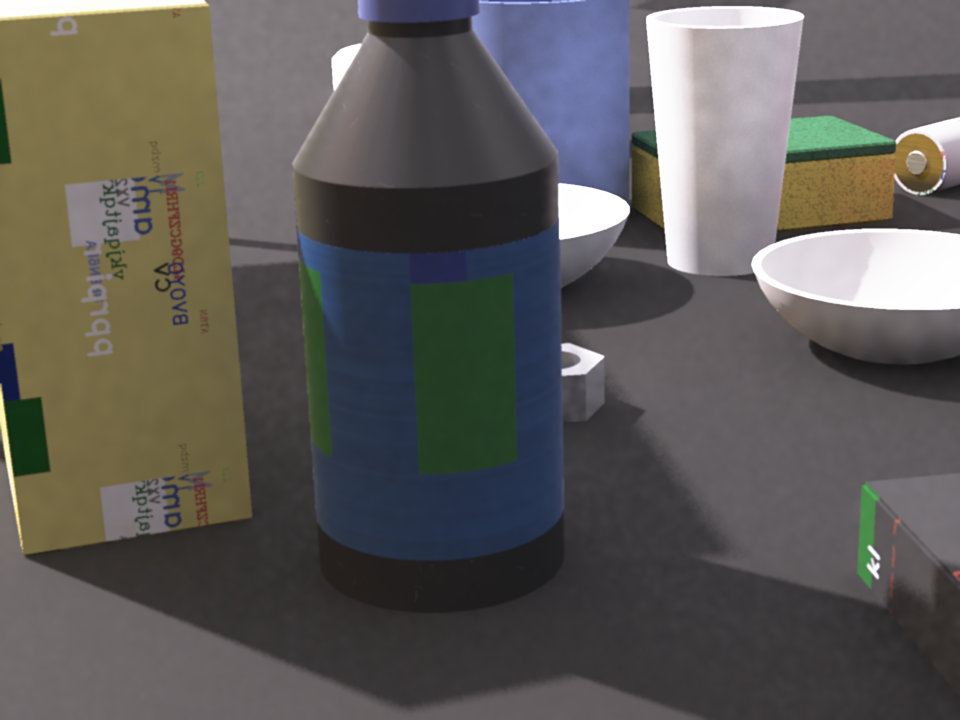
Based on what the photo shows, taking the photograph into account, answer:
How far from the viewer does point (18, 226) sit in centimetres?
43.4

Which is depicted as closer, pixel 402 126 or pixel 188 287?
pixel 402 126

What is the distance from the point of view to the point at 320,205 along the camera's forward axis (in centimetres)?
40.0

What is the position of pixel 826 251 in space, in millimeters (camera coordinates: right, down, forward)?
(136, -43, 647)

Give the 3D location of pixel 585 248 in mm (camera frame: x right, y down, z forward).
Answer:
(42, -45, 657)

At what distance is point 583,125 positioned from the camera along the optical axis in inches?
29.79

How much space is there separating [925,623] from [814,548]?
0.061 metres

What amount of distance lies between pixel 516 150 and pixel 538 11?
0.354 m

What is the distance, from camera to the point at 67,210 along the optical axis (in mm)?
437

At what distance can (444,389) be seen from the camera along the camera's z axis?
40.3 cm

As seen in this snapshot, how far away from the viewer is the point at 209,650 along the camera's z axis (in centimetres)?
40.9

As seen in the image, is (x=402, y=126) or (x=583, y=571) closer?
(x=402, y=126)

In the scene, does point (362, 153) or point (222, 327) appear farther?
point (222, 327)

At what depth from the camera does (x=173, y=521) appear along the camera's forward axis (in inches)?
18.64

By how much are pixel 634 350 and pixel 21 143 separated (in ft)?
0.862

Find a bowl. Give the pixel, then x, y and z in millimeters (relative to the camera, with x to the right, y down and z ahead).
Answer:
(869, 280), at (153, -31, 646)

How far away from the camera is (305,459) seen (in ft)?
1.719

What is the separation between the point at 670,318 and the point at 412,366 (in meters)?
0.266
